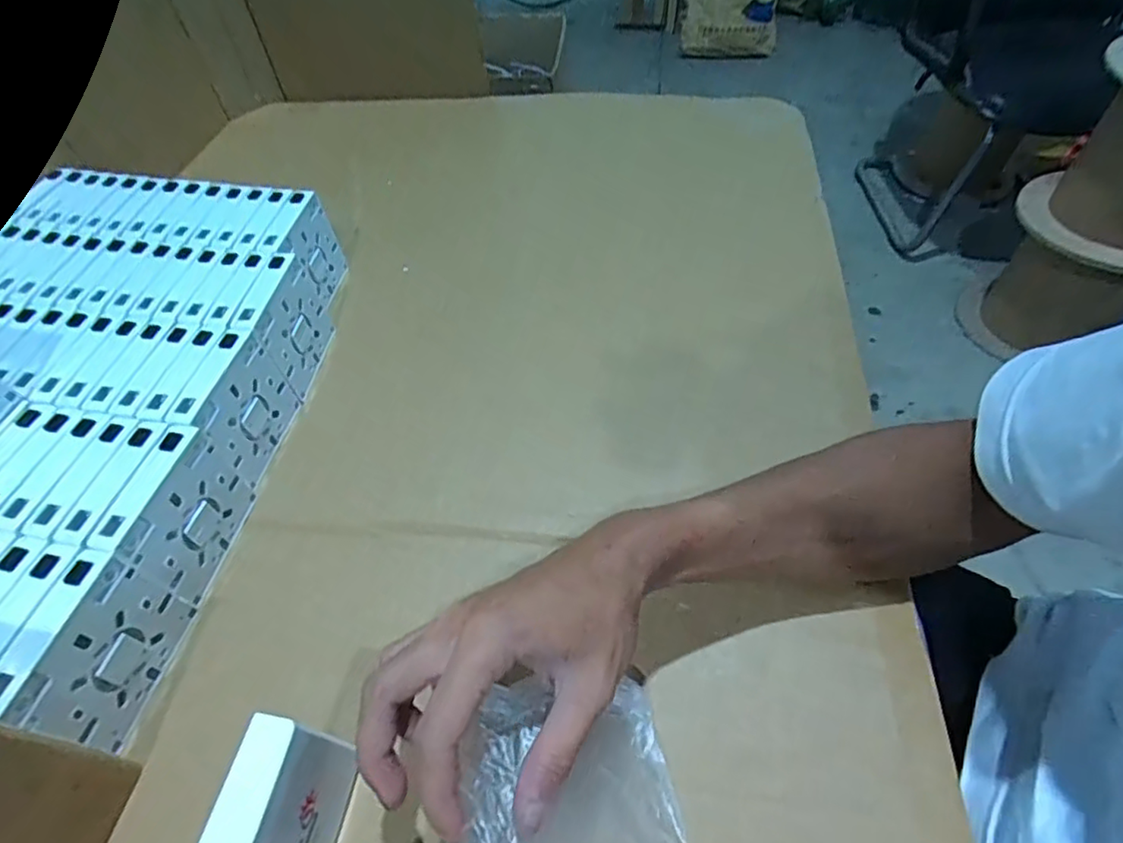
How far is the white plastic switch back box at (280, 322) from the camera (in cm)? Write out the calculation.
Edge pixels: (296, 257), (246, 367)
True size: about 9.9 cm
Apparent size = sqrt((296 - 246)^2 + (367 - 257)^2) = 121 px
Focal length: about 590 px
Distance from the camera = focal length * true size / apparent size = 590 * 9.9 / 121 = 48.3 cm
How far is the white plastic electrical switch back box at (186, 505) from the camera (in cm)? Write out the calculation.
Edge pixels: (227, 432), (145, 578)
True size: about 10.8 cm
Apparent size = sqrt((227 - 145)^2 + (578 - 432)^2) = 167 px
Distance from the camera = focal length * true size / apparent size = 590 * 10.8 / 167 = 38.2 cm
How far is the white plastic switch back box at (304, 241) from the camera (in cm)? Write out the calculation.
Edge pixels: (277, 191), (330, 307)
True size: about 11.5 cm
Apparent size = sqrt((330 - 277)^2 + (307 - 191)^2) = 128 px
Distance from the camera = focal length * true size / apparent size = 590 * 11.5 / 128 = 53.0 cm
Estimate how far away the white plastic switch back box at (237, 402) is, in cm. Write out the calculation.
Edge pixels: (272, 324), (194, 468)
True size: about 12.0 cm
Apparent size = sqrt((272 - 194)^2 + (468 - 324)^2) = 164 px
Distance from the camera = focal length * true size / apparent size = 590 * 12.0 / 164 = 43.2 cm
